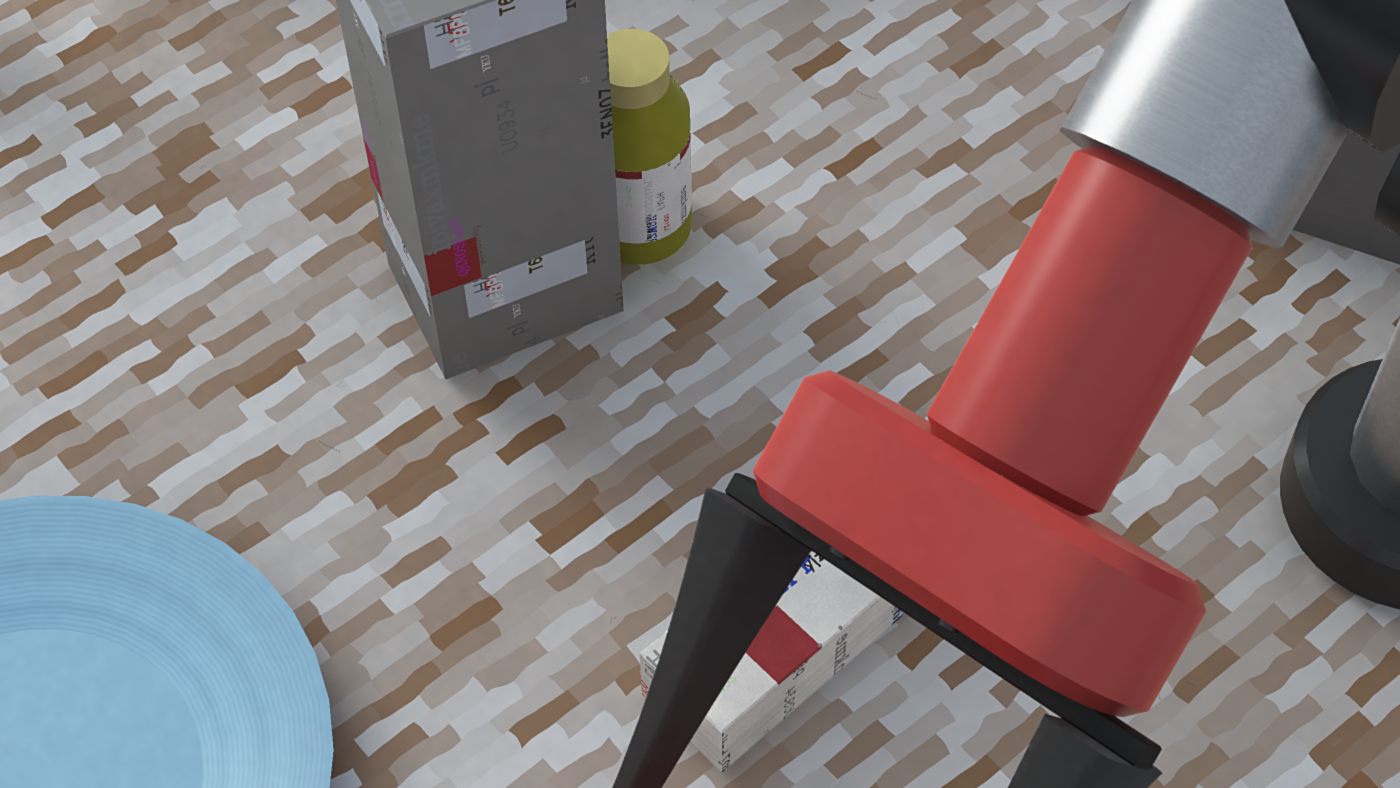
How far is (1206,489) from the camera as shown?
0.926 m

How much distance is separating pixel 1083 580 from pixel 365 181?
576 millimetres

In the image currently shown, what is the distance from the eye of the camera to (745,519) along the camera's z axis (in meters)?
0.565

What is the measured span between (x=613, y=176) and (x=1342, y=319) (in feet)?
1.018

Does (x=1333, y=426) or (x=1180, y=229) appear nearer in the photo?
(x=1180, y=229)

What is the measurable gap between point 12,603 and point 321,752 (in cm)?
14.2

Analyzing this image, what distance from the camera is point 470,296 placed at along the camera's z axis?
92.0 centimetres

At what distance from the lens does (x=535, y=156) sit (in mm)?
870

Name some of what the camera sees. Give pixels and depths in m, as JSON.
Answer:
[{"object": "bottle", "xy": [649, 148], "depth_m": 0.928}]

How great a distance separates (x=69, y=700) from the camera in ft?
2.871

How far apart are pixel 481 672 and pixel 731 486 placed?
325 millimetres

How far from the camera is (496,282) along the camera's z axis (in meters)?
0.920

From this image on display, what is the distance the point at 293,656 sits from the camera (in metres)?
0.868

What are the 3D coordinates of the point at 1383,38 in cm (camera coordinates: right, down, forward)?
(14.3, -7.4, 49.3)

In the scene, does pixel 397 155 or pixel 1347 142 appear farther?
pixel 1347 142

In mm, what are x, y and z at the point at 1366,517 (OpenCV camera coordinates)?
(248, 46, 878)

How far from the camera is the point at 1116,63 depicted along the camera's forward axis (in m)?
0.525
